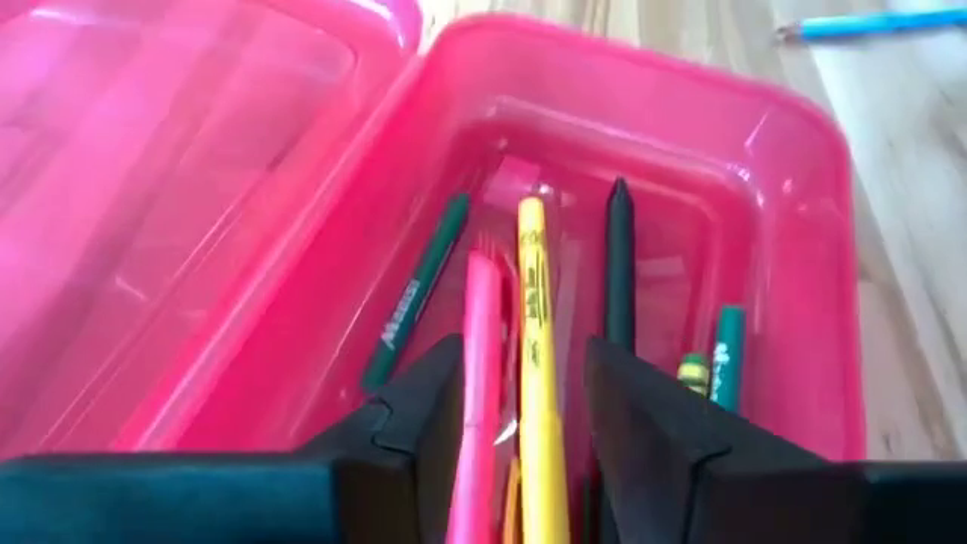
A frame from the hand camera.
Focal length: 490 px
- Is the arm lined up on the green marker, give or take 20 millimetres?
A: Yes
B: No
- B
- Is the arm lined up on the black pen located at <617, 265>, give or take 50 millimetres?
A: No
B: Yes
- B
- sideways move needed to align with the pink pen located at <481, 325>? No need to be exact.
- left 12 millimetres
- Report the distance the yellow pen located at <531, 287> lies ahead of the fingertips along the gripper's heading.
A: 91 millimetres
B: 43 millimetres
C: 9 millimetres
D: 20 millimetres
- B
- The black pen located at <617, 265>: still ahead of the fingertips after they advance 20 millimetres in the direction they face?
A: Yes
B: No
- A
